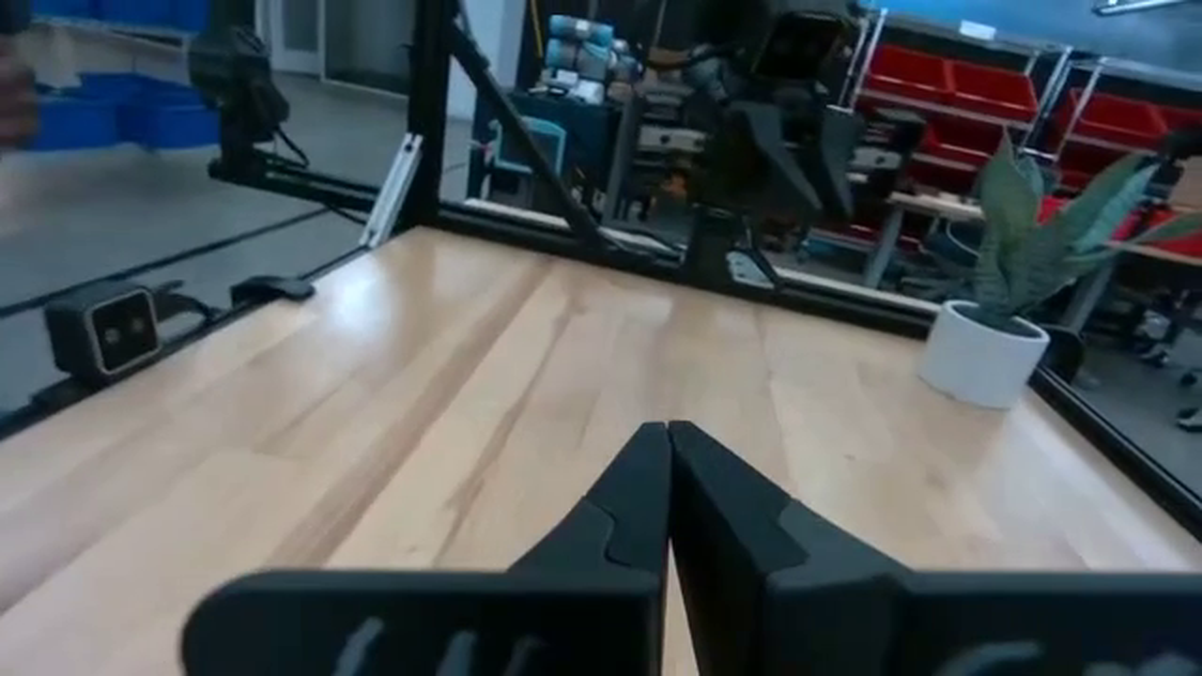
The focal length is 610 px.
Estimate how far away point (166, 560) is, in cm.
25.6
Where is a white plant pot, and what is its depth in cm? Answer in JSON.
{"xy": [979, 365], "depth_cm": 55.4}
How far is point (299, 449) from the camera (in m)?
0.336
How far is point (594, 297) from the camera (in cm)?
63.1
